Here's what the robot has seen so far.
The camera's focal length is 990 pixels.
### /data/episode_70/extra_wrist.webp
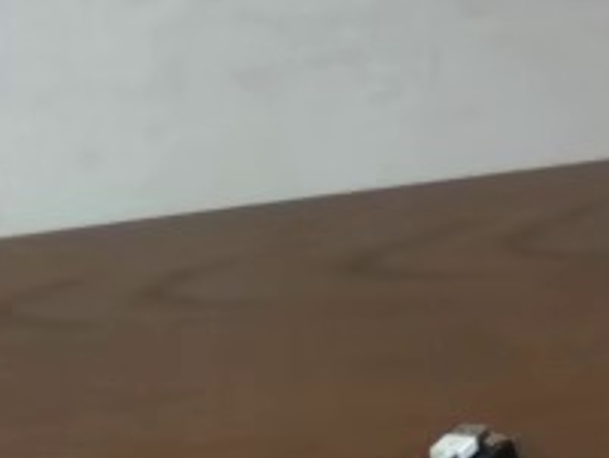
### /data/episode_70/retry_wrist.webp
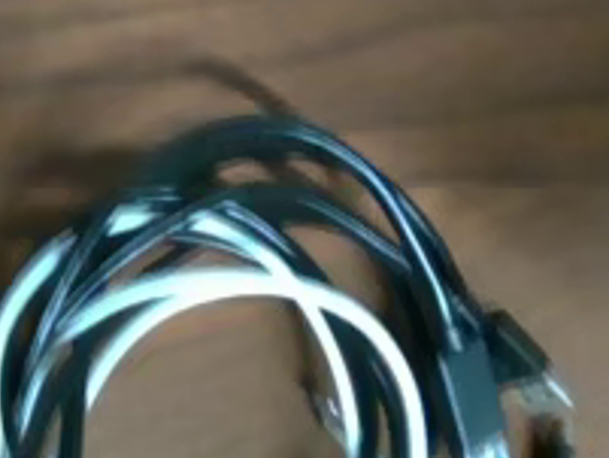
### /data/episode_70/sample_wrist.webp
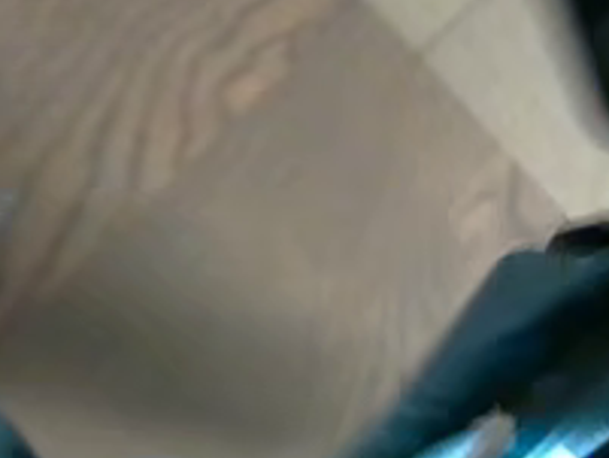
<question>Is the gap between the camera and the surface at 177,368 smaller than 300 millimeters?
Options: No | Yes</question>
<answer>No</answer>
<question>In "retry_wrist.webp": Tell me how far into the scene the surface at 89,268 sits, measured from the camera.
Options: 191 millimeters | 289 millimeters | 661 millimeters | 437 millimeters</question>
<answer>191 millimeters</answer>
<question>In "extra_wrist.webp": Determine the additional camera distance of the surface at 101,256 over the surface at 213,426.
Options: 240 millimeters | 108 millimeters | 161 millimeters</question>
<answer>161 millimeters</answer>
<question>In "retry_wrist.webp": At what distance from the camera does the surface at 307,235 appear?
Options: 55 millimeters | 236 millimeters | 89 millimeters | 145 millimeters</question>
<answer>236 millimeters</answer>
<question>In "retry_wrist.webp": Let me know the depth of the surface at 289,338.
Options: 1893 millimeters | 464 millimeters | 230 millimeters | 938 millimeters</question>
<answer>230 millimeters</answer>
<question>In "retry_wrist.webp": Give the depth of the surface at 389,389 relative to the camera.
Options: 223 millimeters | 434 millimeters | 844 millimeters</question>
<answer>223 millimeters</answer>
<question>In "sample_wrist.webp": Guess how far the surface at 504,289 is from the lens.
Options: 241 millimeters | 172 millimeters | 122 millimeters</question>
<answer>172 millimeters</answer>
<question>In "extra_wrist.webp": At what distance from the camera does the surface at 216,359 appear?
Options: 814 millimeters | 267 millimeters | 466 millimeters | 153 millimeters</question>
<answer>466 millimeters</answer>
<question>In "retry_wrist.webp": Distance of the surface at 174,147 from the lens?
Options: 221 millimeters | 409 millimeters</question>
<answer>221 millimeters</answer>
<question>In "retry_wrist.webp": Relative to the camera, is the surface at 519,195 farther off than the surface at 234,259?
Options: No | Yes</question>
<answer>Yes</answer>
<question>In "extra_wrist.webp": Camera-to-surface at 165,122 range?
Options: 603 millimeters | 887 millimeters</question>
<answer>603 millimeters</answer>
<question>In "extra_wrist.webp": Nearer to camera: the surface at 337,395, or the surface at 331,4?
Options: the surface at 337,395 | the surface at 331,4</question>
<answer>the surface at 337,395</answer>
